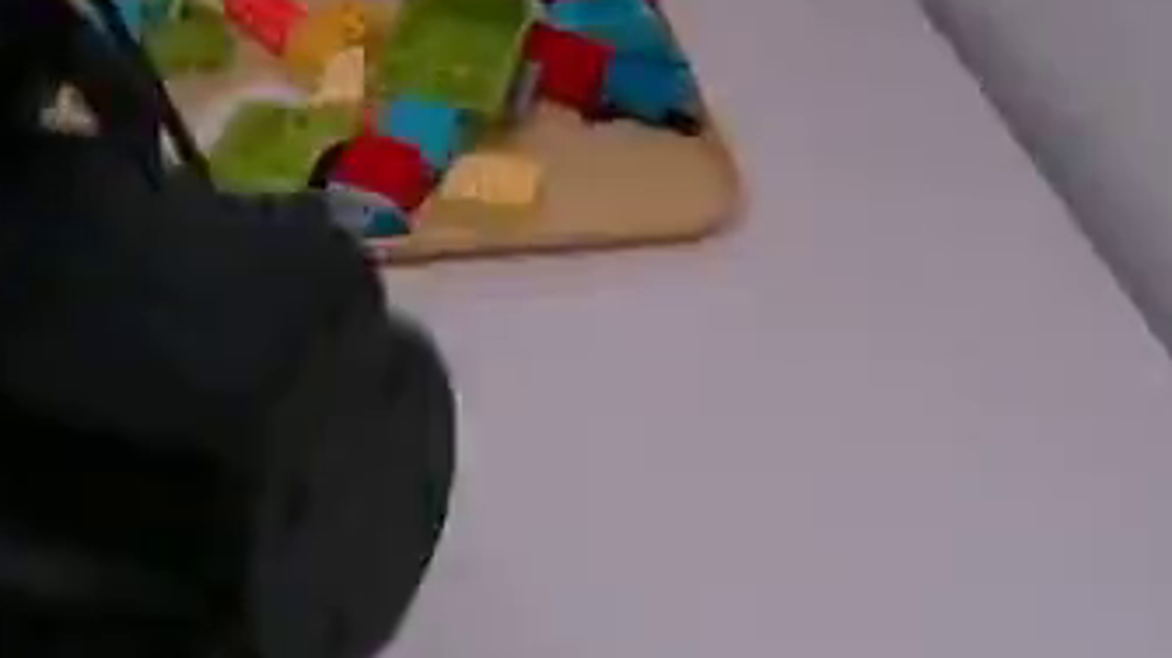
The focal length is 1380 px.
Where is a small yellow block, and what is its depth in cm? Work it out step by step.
Position in the image: (498, 183)
Endpoints: (449, 172), (541, 190)
Span in pixels = √((541 - 449)² + (190 - 172)²) = 94 px
Real span ≈ 4.3 cm
Distance from the camera = focal length · real span / span in pixels = 1380 · 4.3 / 94 = 63.1 cm
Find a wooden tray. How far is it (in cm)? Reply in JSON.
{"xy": [627, 183], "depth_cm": 64.6}
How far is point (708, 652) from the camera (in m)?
0.450
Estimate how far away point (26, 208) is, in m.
0.207
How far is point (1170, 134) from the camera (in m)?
0.595
